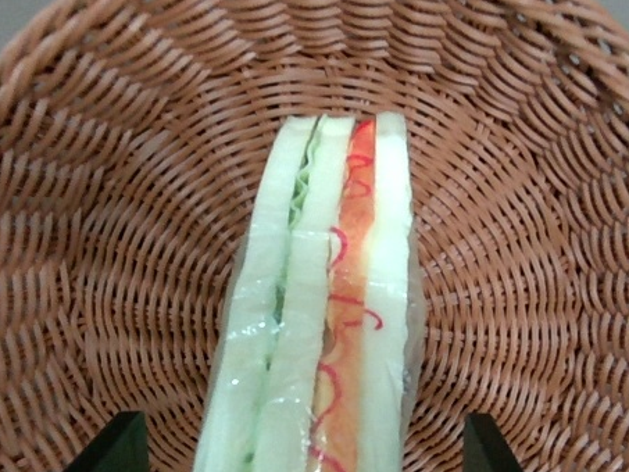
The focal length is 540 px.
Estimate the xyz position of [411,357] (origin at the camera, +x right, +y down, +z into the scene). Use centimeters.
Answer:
(2.7, 3.4, 14.9)

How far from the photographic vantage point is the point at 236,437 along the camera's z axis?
12.8cm

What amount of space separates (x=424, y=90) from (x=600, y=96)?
67 millimetres

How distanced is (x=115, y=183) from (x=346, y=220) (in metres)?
0.116

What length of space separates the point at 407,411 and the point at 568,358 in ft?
0.387

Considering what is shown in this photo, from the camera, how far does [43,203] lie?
0.717 ft

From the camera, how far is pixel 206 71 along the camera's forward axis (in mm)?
219

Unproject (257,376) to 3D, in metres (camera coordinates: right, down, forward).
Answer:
(-0.014, 0.036, 0.137)

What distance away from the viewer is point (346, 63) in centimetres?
21.8

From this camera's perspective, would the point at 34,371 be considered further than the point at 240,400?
Yes

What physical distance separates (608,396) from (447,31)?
0.158 metres

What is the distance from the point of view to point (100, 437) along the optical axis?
0.133 meters

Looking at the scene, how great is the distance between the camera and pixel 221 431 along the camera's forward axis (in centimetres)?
13.0

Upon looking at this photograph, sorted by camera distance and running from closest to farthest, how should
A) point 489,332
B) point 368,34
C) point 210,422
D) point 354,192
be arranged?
point 210,422 → point 354,192 → point 368,34 → point 489,332

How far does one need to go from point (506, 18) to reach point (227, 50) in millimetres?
104

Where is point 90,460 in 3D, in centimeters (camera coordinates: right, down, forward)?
(-5.0, 5.1, 12.4)

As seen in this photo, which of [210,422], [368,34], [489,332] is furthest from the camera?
[489,332]

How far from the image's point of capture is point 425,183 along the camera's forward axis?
0.220 metres

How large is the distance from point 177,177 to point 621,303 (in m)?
0.187

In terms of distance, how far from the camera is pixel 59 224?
228 mm

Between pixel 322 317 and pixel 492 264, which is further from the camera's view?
pixel 492 264

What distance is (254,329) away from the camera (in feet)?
0.479

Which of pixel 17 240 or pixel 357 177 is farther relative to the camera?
pixel 17 240
